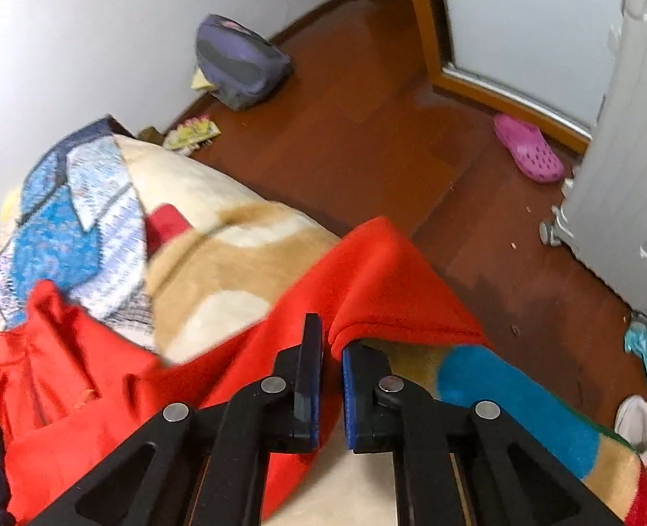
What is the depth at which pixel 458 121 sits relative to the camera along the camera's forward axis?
0.78 meters

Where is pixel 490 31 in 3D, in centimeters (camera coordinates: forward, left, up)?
(52.9, -42.3, 57.4)

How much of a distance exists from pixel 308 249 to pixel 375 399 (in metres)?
0.16

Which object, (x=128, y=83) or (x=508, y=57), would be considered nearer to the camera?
(x=508, y=57)

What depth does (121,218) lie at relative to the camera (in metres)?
0.36

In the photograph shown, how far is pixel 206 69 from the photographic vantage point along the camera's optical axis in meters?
1.05

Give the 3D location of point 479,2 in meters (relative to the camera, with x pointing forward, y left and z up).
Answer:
(0.470, -0.377, 0.616)

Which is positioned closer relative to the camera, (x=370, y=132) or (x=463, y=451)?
(x=463, y=451)

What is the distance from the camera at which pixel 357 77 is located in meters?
1.01

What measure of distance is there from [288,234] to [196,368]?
5.18 inches

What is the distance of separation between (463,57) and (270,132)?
2.341ft

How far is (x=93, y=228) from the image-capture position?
0.38 m

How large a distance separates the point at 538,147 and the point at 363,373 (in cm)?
80.8

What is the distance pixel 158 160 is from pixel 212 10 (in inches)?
45.84

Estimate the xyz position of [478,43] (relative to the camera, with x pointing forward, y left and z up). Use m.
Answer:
(0.593, -0.414, 0.578)

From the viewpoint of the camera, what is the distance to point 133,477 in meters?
0.05

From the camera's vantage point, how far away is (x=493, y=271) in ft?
2.03

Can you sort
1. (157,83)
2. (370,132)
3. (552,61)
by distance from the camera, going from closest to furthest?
(552,61), (370,132), (157,83)

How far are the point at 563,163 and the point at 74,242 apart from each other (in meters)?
1.08

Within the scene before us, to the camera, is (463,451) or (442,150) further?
(442,150)

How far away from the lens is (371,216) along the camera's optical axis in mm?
782

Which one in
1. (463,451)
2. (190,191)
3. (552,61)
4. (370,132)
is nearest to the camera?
(463,451)

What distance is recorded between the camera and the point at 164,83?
43.41 inches
